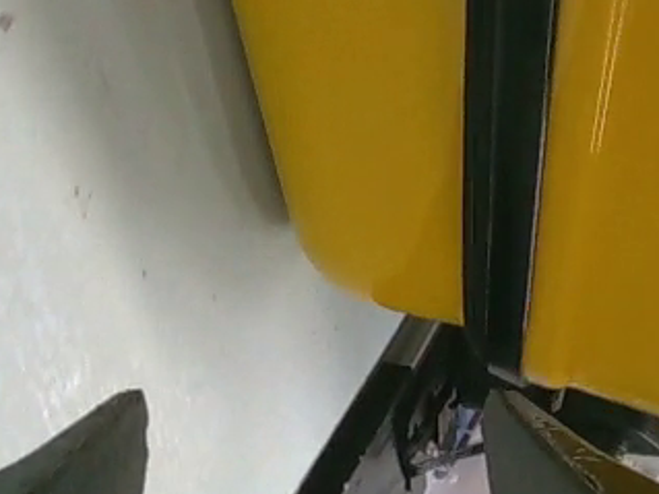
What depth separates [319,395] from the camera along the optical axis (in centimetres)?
39.1

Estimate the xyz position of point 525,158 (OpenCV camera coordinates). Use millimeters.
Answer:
(49, -22, 199)

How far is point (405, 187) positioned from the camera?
0.232 meters

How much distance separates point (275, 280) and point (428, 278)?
9.0cm

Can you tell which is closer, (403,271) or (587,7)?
(587,7)

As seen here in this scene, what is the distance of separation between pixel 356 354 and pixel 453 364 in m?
0.136

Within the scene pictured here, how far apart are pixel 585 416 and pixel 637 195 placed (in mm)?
324

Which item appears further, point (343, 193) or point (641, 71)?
point (343, 193)

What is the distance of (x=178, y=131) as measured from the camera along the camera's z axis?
0.817 ft

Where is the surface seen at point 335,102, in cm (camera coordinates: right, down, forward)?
(0.2, -4.0, 22.5)

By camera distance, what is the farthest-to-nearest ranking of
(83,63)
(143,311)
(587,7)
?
1. (143,311)
2. (83,63)
3. (587,7)

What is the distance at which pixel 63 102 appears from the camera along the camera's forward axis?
0.665 feet

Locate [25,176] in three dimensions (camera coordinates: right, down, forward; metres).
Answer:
(-0.074, -0.017, 0.196)

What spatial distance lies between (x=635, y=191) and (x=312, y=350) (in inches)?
8.15

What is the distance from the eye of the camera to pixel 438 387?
52.5 centimetres

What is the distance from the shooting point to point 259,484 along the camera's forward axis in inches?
13.79

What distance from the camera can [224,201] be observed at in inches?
11.01

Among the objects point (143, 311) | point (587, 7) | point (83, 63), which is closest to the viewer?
point (587, 7)

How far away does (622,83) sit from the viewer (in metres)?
0.177

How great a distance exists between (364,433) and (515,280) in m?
0.247

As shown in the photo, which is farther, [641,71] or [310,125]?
[310,125]

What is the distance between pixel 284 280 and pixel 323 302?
1.77 inches

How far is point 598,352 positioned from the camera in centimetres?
23.1
